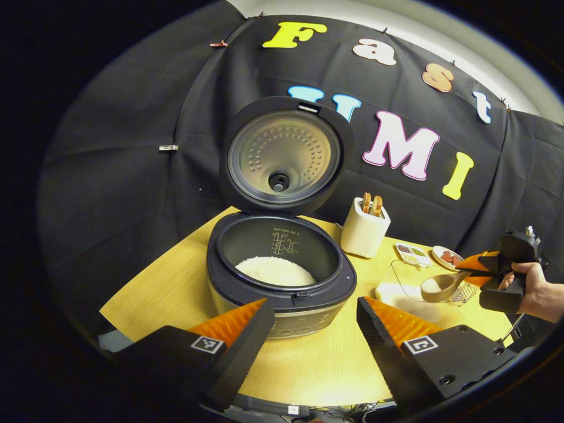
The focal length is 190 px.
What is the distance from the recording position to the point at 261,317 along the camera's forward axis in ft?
0.365

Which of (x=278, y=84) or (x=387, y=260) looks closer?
(x=387, y=260)

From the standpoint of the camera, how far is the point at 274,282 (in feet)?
1.023

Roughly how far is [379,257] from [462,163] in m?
0.768

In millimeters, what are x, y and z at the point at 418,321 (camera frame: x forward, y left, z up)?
(75, -82, -81)

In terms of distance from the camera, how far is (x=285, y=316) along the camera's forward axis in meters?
0.184

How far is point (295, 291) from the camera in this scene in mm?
200

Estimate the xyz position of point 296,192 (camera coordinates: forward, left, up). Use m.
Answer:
(0.368, -0.028, 0.042)

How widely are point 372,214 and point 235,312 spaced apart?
0.542m

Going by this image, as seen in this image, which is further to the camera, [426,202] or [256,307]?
[426,202]

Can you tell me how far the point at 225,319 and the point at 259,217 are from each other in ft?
0.871

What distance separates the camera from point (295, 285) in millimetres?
316

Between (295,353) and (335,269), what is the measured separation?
0.608ft

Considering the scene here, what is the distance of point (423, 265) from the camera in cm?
51.9

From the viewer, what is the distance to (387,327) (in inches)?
3.11

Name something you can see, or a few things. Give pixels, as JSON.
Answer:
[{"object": "rice cooker", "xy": [281, 282]}, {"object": "wooden spoon", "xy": [439, 286]}, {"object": "glass rice container", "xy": [404, 291]}]

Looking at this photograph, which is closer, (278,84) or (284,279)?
(284,279)

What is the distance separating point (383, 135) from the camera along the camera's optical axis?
2.190 ft
